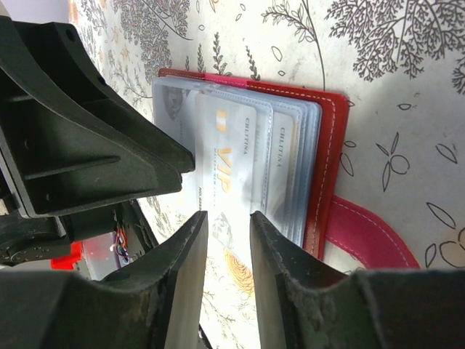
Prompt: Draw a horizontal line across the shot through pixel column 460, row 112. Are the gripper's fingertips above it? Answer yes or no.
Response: No

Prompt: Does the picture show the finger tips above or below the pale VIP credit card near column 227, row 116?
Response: Below

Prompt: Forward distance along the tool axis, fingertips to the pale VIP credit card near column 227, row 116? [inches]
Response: Approximately 1.7 inches

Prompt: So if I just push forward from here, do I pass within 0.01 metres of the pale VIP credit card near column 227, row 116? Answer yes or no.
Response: No

